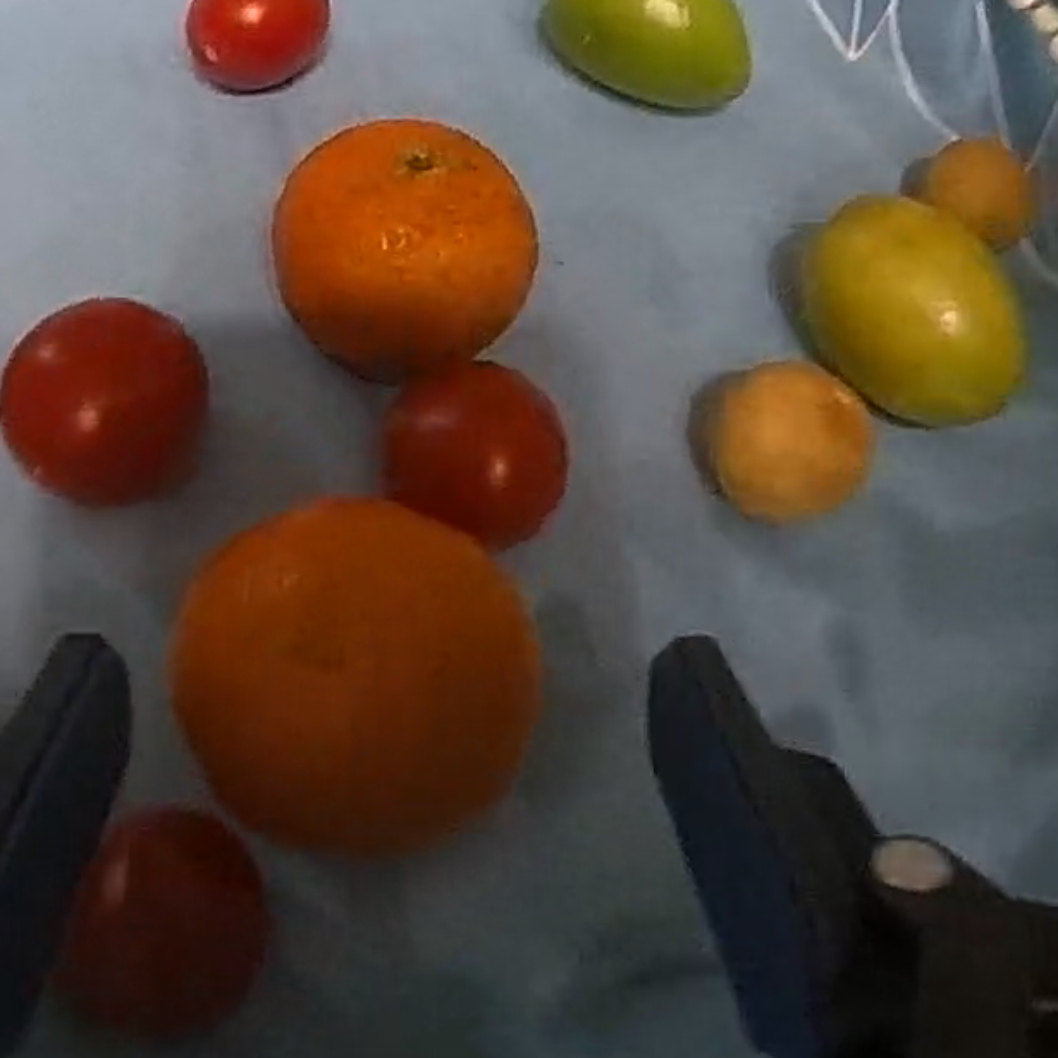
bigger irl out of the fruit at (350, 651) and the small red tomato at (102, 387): the fruit
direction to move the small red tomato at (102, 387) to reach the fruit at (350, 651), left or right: right
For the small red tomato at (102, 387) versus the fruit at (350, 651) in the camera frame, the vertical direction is up.
